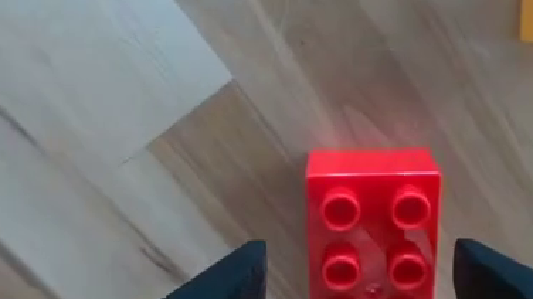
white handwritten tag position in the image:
No white handwritten tag in view.
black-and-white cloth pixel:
Not in view.
red eight-stud block (x, y):
373,286
